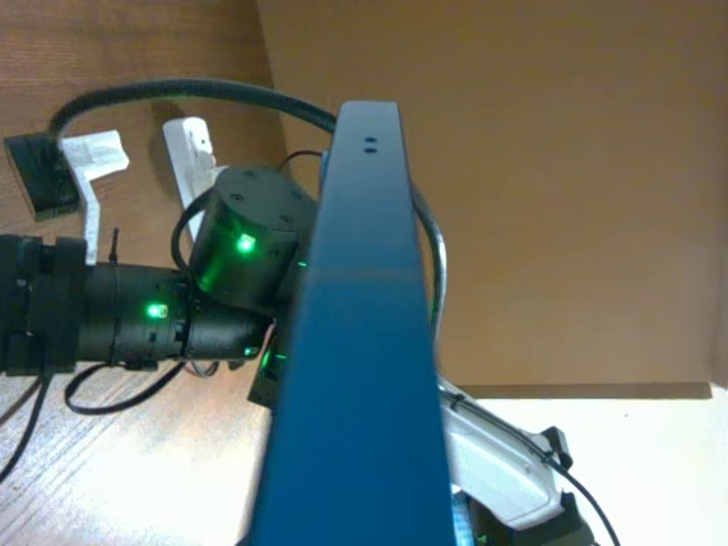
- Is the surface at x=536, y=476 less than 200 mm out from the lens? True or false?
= false
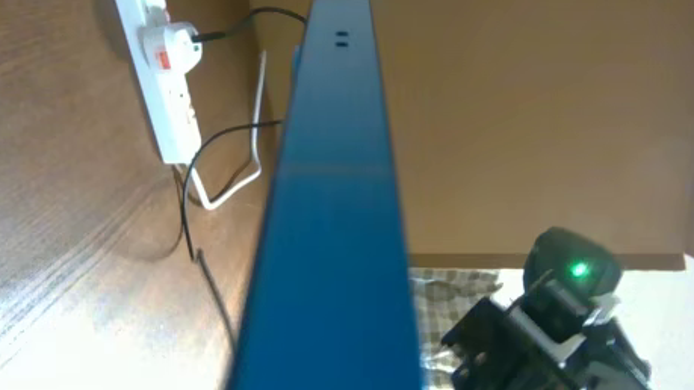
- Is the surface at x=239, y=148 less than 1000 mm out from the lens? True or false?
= true
